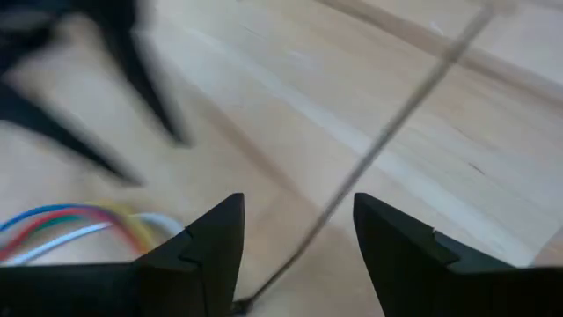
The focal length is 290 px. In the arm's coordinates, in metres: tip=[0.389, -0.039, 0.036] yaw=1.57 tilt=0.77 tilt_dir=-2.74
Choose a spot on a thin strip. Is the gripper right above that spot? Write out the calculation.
Thin strip: pixel (386, 140)
Where the gripper would land: (333, 221)
Gap right in the image ≈ 0.032 m
Gap up in the image ≈ 0.042 m
Image right, in the arm's axes = (cos(yaw), sin(yaw)) = (cos(1.57), sin(1.57)) = (0.001, 1.000)
Image up, in the arm's axes = (-sin(yaw), cos(yaw)) = (-1.000, 0.001)
Move = gap right × image right + gap up × image up = 0.032 × (0.001, 1.000) + 0.042 × (-1.000, 0.001) = (-0.042, 0.032) m
New position = tip + move = (0.389, -0.039) + (-0.042, 0.032) = (0.347, -0.007) m
Length of the move = √((-0.042)² + 0.032²) = 0.053 m
Lined up (within 0.02 m)? 0.053 ≥ 0.02, so no
